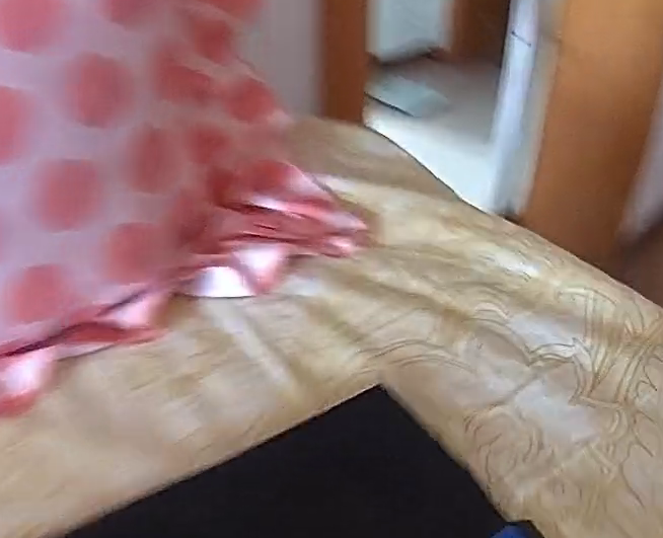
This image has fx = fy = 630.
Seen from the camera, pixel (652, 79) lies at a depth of 1261mm.
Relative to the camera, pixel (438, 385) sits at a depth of 241mm.
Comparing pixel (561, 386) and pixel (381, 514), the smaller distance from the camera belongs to pixel (381, 514).
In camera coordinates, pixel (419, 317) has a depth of 272mm.
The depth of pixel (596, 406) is 236mm.
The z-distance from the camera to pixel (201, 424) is 222mm.
